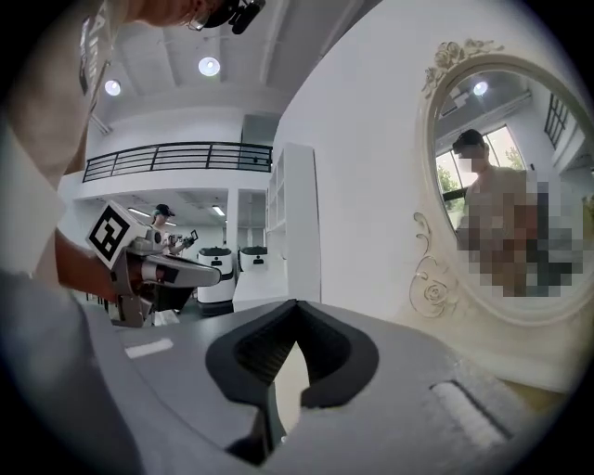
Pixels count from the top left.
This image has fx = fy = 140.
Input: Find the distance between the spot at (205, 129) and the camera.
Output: 270.3 centimetres
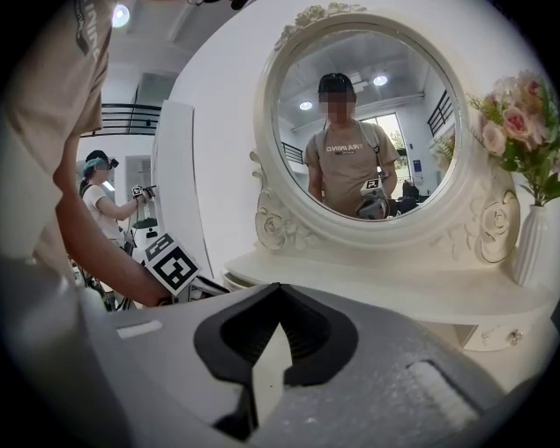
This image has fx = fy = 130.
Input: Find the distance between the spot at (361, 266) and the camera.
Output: 25.3 centimetres
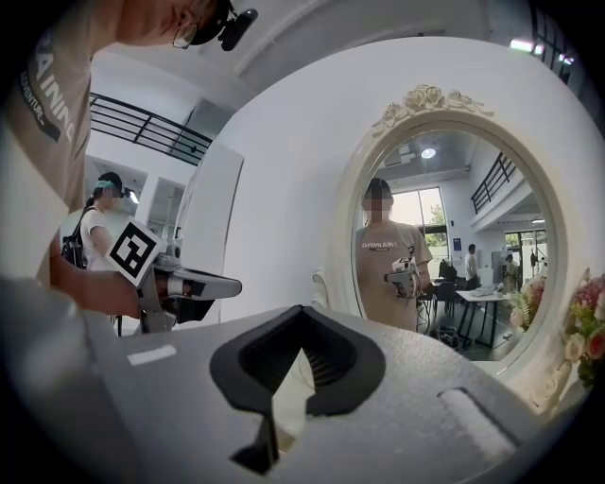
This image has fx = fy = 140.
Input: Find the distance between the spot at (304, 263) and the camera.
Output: 40.1 centimetres
